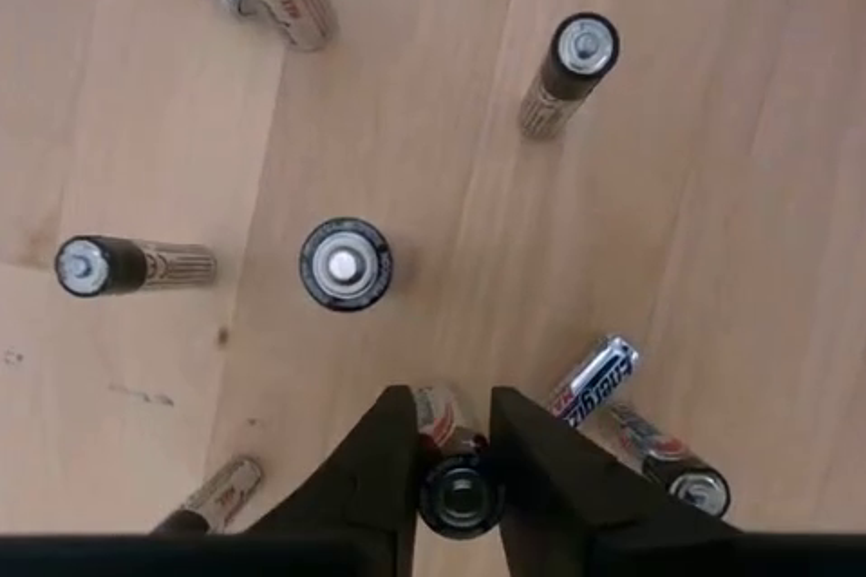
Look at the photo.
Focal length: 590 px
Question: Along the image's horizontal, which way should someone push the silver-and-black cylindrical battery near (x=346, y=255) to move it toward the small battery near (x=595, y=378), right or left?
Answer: right

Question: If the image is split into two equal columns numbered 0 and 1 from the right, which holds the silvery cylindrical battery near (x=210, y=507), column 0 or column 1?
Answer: column 1

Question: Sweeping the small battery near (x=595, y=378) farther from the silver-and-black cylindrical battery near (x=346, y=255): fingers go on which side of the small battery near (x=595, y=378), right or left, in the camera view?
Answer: left

